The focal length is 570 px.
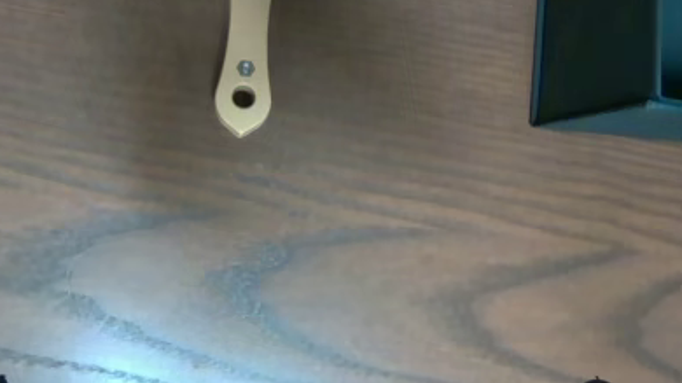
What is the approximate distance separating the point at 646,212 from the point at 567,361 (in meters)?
0.090

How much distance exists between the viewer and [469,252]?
290 mm

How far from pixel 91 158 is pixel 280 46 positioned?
4.00 inches

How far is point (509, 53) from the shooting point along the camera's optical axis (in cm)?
29.9

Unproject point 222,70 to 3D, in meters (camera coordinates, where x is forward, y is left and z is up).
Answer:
(0.247, 0.052, 0.053)

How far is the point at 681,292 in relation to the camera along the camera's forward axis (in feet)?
1.047

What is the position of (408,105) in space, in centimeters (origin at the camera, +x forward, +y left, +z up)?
(28.5, -3.2, 4.2)

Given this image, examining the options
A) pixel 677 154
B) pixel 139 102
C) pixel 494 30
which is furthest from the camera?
pixel 677 154

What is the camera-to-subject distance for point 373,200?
0.279 metres

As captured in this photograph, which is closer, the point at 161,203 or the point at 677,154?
the point at 161,203

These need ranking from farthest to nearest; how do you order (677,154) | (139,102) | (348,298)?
1. (677,154)
2. (348,298)
3. (139,102)

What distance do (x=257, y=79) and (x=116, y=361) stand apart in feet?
0.467

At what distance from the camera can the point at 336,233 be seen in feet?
0.899

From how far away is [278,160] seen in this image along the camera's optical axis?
0.880ft

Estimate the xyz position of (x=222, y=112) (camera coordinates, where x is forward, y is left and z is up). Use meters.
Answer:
(0.246, 0.052, 0.034)

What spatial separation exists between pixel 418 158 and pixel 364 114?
3.5cm

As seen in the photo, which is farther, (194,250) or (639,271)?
(639,271)

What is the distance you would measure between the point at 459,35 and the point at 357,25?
0.172ft

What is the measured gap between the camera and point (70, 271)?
24.4cm

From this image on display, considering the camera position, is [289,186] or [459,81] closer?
[289,186]

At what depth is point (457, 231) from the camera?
0.948 ft

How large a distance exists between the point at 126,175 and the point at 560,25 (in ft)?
0.711

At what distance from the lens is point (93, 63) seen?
249 millimetres
